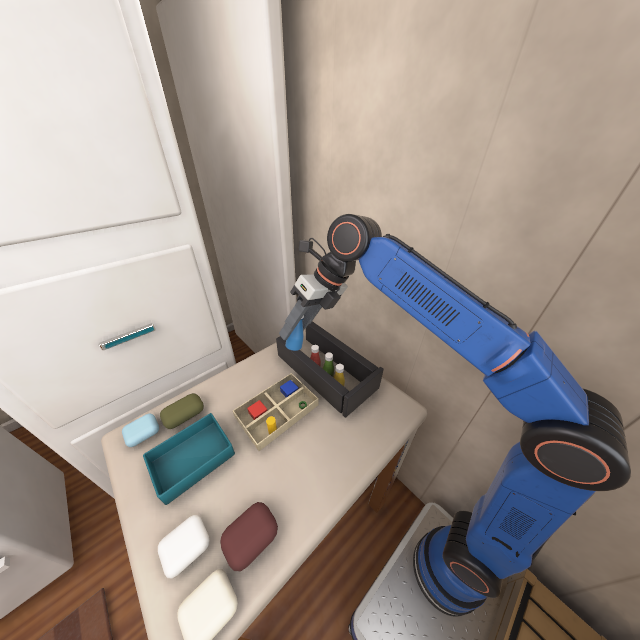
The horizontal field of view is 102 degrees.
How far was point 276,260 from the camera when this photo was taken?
3.767 feet

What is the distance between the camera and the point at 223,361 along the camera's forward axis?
1063 mm

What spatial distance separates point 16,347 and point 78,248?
27.4 centimetres

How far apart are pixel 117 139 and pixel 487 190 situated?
84.2cm

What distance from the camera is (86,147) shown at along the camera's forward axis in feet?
1.757

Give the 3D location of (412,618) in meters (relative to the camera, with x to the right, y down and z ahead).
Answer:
(0.306, 0.988, 0.851)

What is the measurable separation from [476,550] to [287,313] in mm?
1042

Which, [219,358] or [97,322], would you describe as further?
[219,358]

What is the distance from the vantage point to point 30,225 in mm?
533

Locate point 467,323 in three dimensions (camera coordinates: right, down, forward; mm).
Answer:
(234, 6, 408)

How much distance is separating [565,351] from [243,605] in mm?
876

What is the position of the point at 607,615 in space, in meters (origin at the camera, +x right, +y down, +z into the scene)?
(0.914, 0.939, 0.818)

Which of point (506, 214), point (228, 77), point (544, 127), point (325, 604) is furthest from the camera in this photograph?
point (325, 604)

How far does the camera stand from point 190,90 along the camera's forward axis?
111.1cm

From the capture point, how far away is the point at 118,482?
642mm

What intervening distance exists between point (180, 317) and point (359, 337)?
730 millimetres

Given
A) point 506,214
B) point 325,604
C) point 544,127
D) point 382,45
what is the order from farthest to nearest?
point 325,604, point 382,45, point 506,214, point 544,127

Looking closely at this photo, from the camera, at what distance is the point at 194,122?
1199 mm

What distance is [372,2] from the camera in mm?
626

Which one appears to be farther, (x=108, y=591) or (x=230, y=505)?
(x=108, y=591)

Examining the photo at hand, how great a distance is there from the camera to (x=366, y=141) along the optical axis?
78.0cm

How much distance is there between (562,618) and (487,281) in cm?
103.9

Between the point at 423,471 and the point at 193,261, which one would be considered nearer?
the point at 193,261
